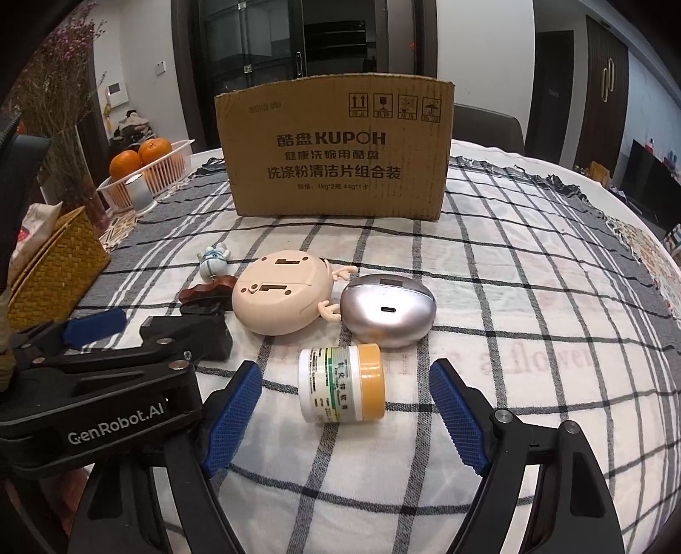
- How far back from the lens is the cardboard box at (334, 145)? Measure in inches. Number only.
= 8.5
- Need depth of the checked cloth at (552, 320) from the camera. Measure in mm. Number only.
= 169
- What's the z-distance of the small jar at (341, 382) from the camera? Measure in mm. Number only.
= 112
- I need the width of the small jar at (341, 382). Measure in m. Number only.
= 0.038
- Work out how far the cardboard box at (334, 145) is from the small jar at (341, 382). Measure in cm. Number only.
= 20.4
